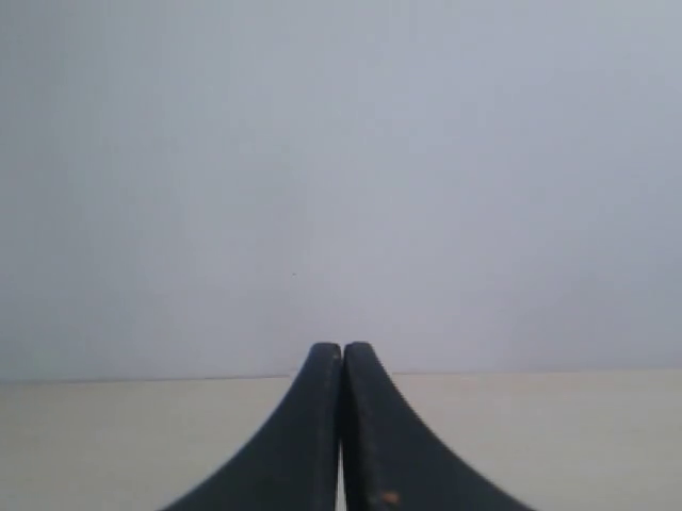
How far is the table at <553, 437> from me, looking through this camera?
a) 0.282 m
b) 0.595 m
b
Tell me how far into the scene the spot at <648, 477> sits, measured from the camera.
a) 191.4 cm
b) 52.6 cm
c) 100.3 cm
b
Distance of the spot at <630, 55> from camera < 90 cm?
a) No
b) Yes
b
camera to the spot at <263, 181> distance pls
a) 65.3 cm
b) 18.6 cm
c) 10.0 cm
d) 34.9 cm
a
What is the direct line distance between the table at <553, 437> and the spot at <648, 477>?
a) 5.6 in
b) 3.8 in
b
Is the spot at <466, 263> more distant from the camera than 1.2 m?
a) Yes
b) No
b
